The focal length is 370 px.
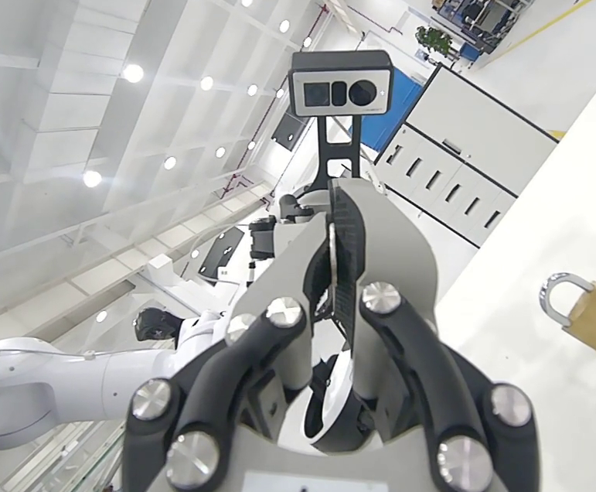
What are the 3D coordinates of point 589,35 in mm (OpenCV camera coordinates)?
(2251, -1609, 2484)

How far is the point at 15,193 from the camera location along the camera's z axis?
3.56 metres

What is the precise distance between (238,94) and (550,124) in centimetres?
458.6

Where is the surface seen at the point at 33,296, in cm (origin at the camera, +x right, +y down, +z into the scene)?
(-317.6, 61.3, 450.7)

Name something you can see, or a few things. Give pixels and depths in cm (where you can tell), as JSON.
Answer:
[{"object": "key", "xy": [334, 259]}, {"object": "padlock", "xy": [588, 305], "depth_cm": 25.2}]

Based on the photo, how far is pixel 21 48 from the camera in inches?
112.02

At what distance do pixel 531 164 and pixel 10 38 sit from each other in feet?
12.80

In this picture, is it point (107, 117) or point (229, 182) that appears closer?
point (107, 117)

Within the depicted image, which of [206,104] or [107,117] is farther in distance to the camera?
[206,104]

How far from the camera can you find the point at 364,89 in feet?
0.87

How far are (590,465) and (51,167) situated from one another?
4.45 metres

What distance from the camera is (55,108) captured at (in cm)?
330.0

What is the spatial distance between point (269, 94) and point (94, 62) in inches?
137.22

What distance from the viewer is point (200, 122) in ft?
17.68

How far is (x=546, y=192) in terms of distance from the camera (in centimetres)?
45.5

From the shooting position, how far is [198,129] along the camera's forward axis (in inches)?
214.72

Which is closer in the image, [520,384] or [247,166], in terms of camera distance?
[520,384]

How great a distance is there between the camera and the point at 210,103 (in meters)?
5.31
